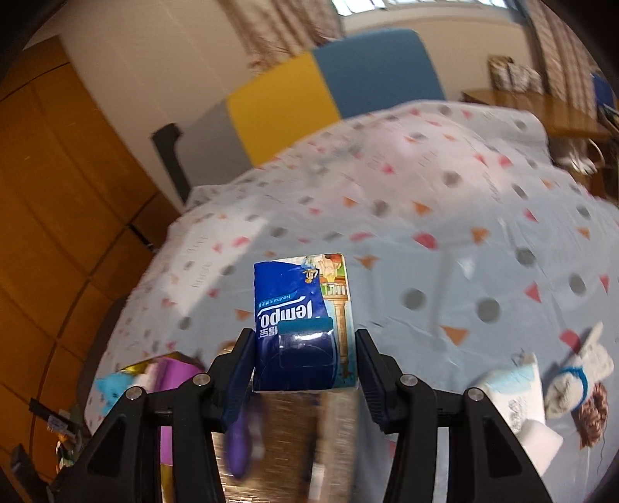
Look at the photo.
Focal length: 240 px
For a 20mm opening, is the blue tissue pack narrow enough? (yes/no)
No.
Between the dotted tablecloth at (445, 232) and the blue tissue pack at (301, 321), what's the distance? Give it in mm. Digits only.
277
